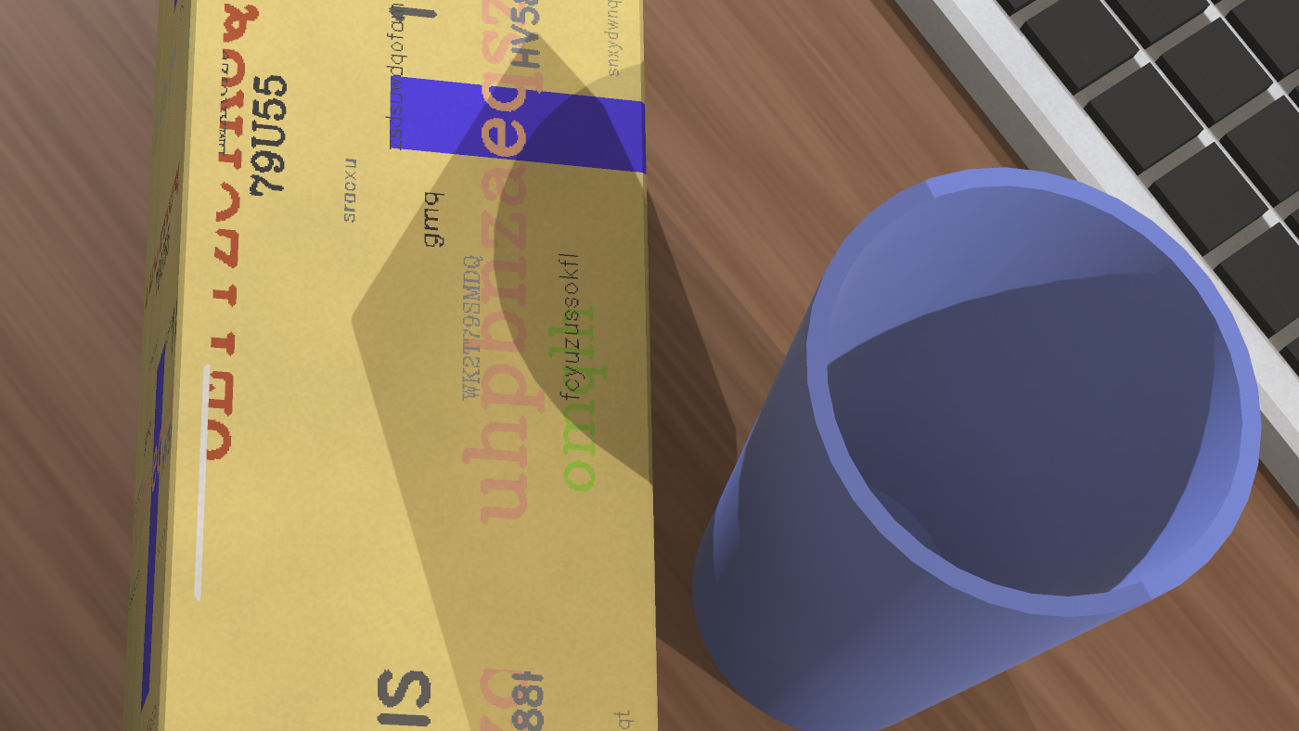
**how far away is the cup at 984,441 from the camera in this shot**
From the lens, the cup at 984,441 is about 0.500 meters away.

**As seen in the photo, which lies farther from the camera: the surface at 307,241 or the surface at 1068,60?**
For the surface at 307,241 versus the surface at 1068,60, the deeper object is the surface at 1068,60.

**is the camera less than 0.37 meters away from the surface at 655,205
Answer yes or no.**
No

